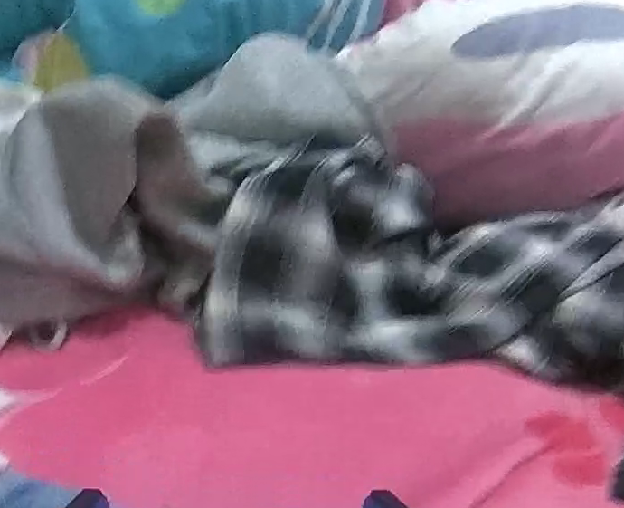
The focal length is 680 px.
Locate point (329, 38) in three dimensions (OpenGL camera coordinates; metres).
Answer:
(0.022, 0.223, -0.677)

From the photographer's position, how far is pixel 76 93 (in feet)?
1.128

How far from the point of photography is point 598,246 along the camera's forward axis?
43.0cm

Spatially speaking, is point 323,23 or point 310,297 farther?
point 323,23

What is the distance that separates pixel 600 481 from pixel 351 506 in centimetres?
12.9

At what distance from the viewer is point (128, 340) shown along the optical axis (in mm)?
373

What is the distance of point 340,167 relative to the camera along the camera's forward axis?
1.419ft

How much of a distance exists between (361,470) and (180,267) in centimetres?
18.8

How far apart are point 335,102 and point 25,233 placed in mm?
243

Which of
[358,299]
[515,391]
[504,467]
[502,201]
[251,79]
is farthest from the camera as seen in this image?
[502,201]

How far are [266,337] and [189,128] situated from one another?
195mm

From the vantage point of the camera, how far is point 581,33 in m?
0.553

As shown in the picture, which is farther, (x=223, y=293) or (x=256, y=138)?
(x=256, y=138)

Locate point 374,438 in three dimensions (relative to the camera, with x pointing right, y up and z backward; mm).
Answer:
(30, -84, -303)

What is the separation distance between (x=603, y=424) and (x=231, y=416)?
0.208 m

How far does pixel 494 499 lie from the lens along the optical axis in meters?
0.263

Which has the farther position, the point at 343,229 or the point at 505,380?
the point at 343,229

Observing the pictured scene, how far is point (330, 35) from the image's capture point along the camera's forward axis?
67.7 centimetres

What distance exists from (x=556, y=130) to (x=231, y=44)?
0.995 ft

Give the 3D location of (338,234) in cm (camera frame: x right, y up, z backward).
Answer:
(1.7, 1.2, -43.5)

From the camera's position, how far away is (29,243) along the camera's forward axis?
0.331m

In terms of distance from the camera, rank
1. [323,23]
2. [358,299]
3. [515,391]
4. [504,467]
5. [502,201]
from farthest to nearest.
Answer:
[323,23]
[502,201]
[358,299]
[515,391]
[504,467]

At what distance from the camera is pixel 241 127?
1.575 ft
